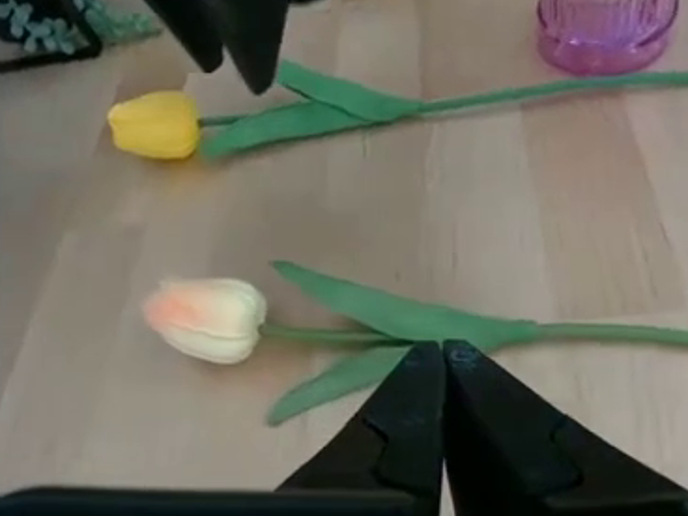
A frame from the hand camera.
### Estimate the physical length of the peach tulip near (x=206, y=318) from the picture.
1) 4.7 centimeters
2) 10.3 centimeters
1)

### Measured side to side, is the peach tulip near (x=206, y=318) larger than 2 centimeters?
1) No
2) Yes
2)

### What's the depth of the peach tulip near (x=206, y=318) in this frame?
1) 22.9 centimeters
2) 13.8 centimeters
1)

